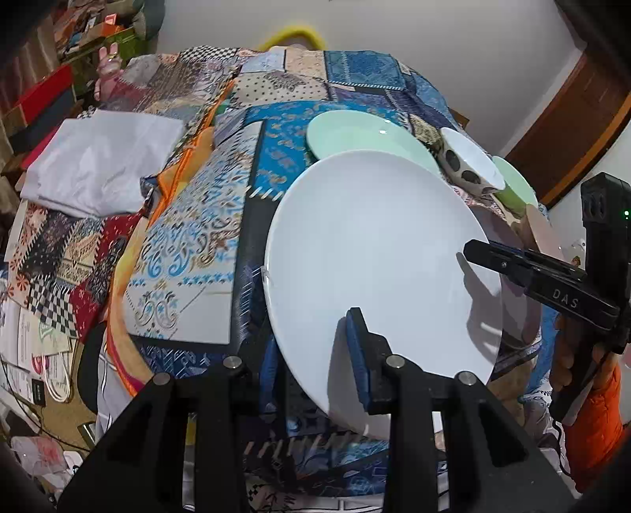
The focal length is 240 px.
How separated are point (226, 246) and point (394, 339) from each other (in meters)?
0.136

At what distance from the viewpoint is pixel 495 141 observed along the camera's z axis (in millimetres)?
1674

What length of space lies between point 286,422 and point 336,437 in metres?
0.039

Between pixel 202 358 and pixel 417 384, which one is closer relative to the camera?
pixel 417 384

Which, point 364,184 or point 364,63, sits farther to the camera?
point 364,63

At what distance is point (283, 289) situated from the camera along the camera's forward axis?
11.1 cm

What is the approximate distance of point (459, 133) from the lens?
0.344 metres

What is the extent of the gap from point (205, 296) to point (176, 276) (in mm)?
37

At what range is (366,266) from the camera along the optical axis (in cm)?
14.9

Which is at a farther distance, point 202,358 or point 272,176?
point 272,176

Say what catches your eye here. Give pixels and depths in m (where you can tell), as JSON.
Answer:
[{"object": "mint green plate", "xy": [367, 138], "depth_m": 0.310}, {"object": "large white plate", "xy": [375, 257], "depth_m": 0.154}, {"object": "green bowl", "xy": [511, 182]}, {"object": "folded white cloth", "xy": [99, 166]}, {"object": "white spotted bowl", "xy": [469, 162]}]

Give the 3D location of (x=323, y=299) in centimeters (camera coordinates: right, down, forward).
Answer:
(0.4, 2.3, 12.6)

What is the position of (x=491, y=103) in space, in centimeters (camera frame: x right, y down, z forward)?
(145.8, -126.8, 132.1)

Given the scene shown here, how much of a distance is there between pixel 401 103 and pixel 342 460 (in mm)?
760

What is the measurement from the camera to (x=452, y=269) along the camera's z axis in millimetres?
171

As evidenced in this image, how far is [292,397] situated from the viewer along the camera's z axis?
5.61 inches

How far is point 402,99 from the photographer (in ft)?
1.885

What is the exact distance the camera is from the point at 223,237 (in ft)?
0.591
